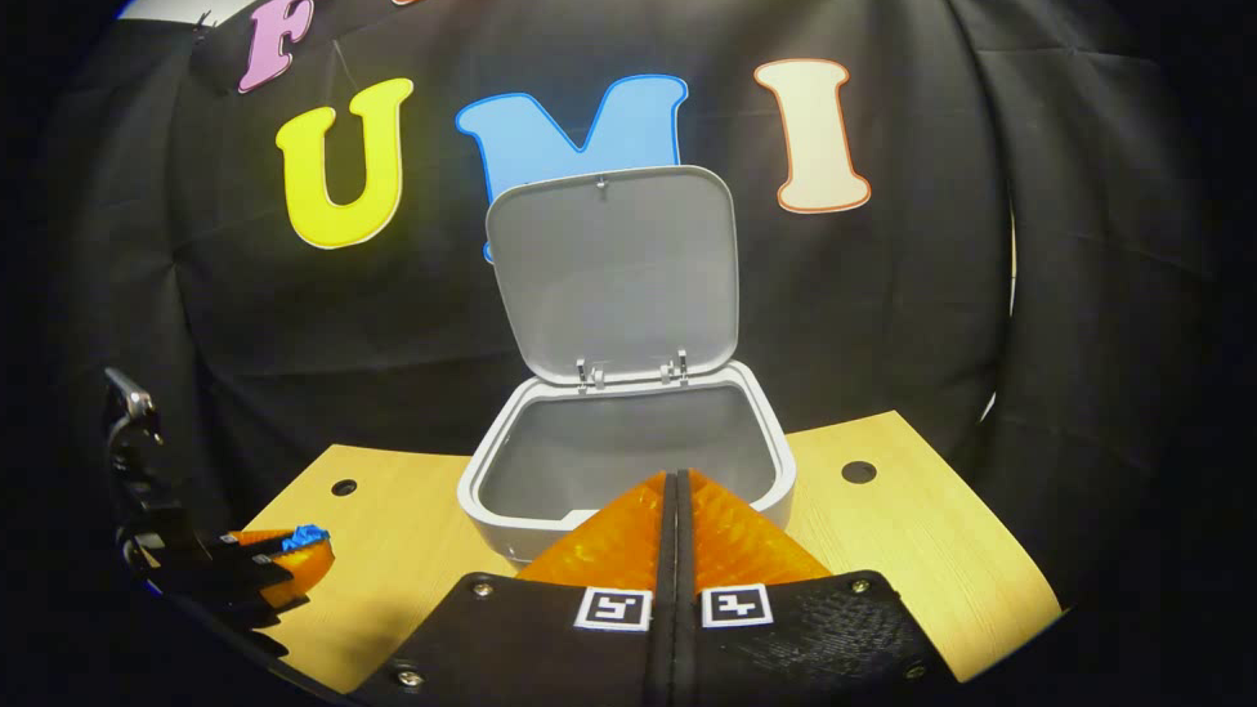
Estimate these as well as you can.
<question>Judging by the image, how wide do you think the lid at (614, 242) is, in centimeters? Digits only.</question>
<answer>19.8</answer>
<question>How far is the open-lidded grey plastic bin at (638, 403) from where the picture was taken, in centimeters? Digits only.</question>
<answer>36.5</answer>
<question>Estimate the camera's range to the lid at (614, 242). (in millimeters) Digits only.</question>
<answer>316</answer>
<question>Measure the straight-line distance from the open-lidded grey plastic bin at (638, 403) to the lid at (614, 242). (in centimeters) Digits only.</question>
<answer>16.5</answer>
